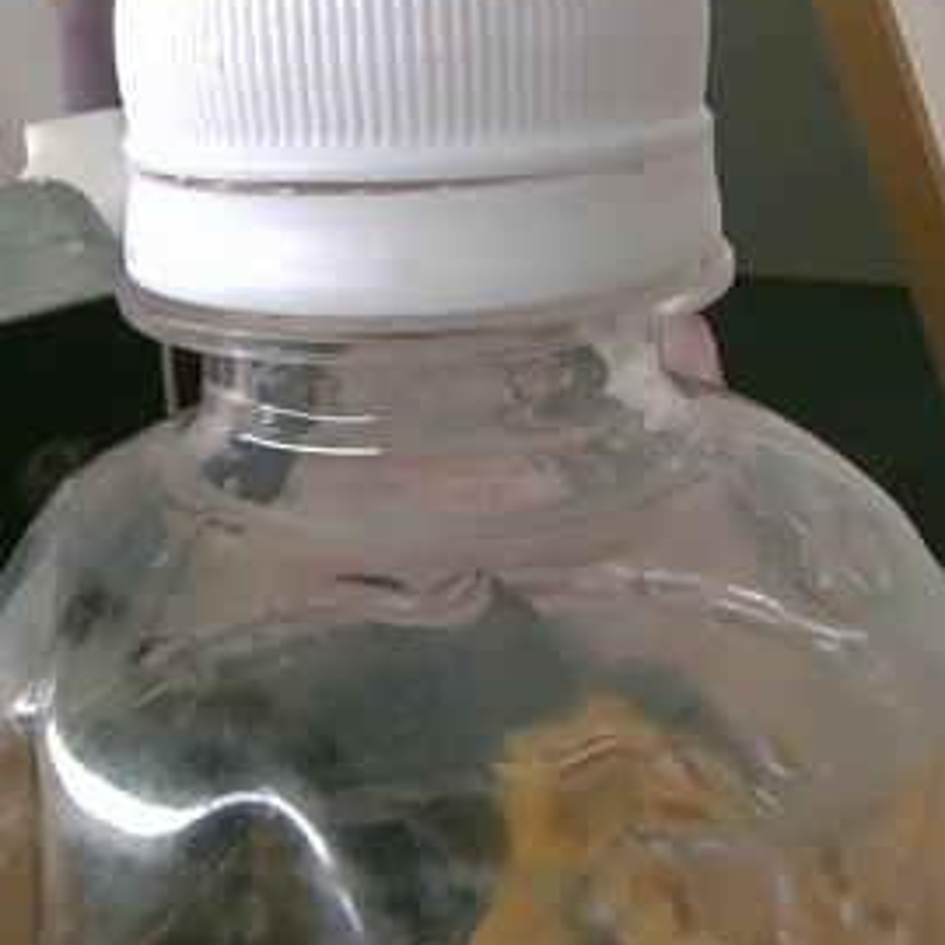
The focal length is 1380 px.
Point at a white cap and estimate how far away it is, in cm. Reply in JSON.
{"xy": [418, 50], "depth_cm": 6.4}
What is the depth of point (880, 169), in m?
0.829
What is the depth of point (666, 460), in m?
0.077
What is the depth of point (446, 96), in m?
0.065
